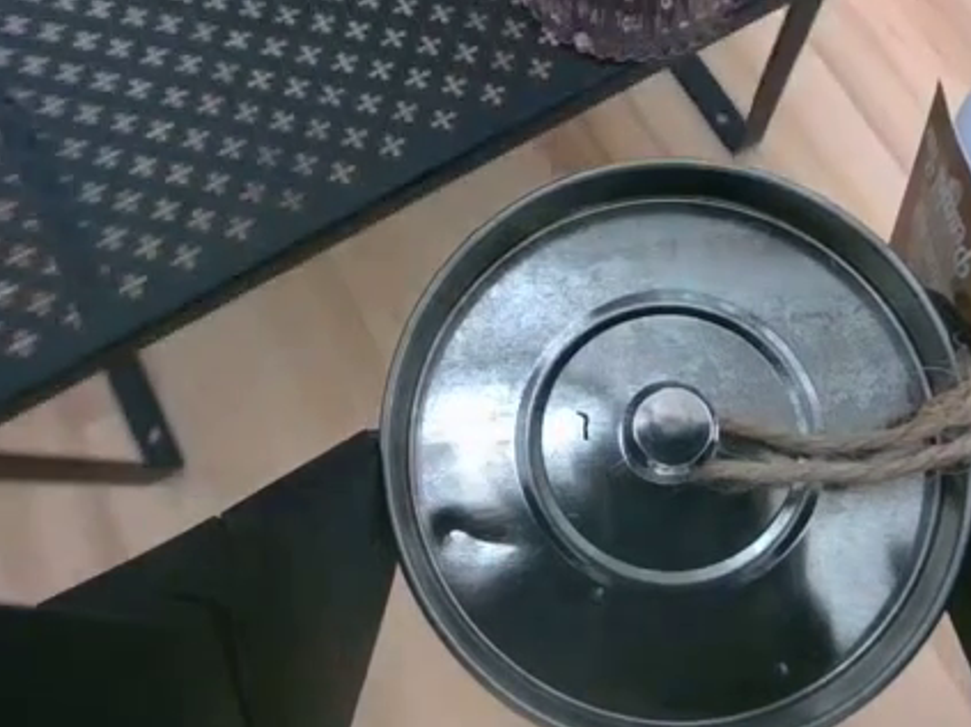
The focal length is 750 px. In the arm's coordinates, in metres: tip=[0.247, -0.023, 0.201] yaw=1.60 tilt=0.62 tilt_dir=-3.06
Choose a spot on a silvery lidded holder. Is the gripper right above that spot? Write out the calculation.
Silvery lidded holder: pixel (671, 448)
Spot straight below the gripper: (653, 451)
Error right in the image ≈ 0.001 m
Error up in the image ≈ -0.001 m
Image right, in the arm's axes = (cos(yaw), sin(yaw)) = (cos(1.60), sin(1.60)) = (-0.029, 1.000)
Image up, in the arm's axes = (-sin(yaw), cos(yaw)) = (-1.000, -0.029)
Move = error right · image right + error up · image up = 0.001 · (-0.029, 1.000) + (-0.001) · (-1.000, -0.029) = (0.001, 0.001) m
Target = tip + move = (0.247, -0.023) + (0.001, 0.001) = (0.248, -0.022) m
Distance to move = √(0.001² + 0.001²) = 0.001 m
Lined up (within 0.02 m)? 0.001 < 0.02, so yes
